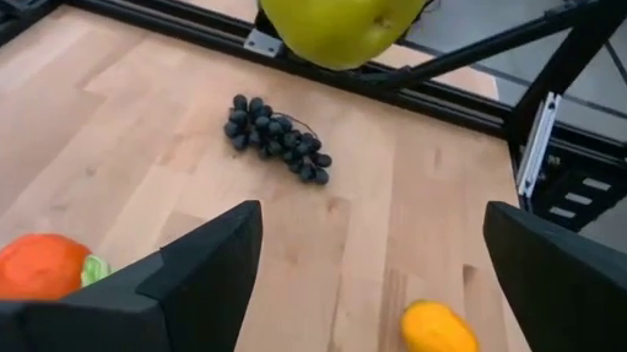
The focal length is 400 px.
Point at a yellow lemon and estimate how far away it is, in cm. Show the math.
Pixel: (437, 334)
Endpoints: (403, 336), (474, 336)
Apparent size = 474 - 403 = 71 px
Physical size ≈ 6.3 cm
Depth = focal length * physical size / apparent size = 400 * 6.3 / 71 = 35.5 cm
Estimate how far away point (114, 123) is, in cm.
47.2
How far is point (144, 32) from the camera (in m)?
0.595
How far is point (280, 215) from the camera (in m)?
0.445
